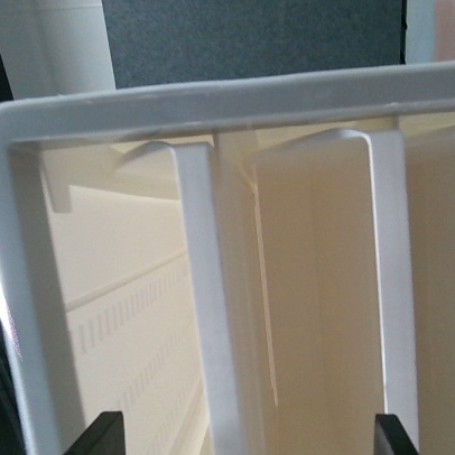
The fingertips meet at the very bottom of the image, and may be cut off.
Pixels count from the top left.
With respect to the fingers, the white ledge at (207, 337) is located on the left.
